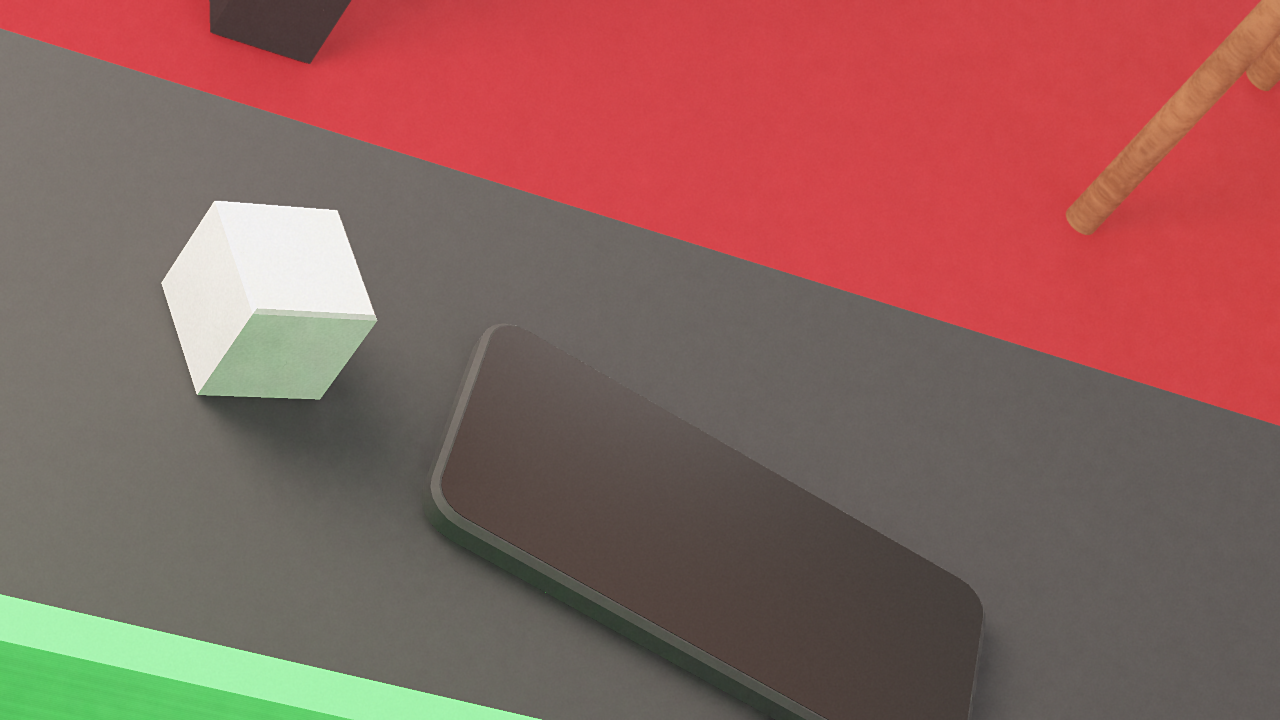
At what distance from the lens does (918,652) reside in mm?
776

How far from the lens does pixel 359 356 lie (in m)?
0.75

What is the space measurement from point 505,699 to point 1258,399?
1.84 m

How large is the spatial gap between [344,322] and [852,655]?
15.4cm

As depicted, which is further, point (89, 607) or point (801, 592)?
point (801, 592)

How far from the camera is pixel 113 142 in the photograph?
753 mm

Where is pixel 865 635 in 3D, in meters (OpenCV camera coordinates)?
(0.056, 0.068, 0.769)

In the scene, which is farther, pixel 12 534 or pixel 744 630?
pixel 744 630

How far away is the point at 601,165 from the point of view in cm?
222.3

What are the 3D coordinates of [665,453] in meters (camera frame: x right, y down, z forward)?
(0.006, 0.023, 0.773)

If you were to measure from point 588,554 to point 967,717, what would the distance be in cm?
10.8

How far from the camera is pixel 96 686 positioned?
504 mm

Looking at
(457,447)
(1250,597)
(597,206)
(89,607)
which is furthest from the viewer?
(597,206)

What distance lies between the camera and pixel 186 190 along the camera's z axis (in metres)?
0.76

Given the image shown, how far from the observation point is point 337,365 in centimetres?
72.4

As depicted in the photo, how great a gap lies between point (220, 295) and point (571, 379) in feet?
0.34

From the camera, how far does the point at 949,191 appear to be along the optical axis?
7.960 ft
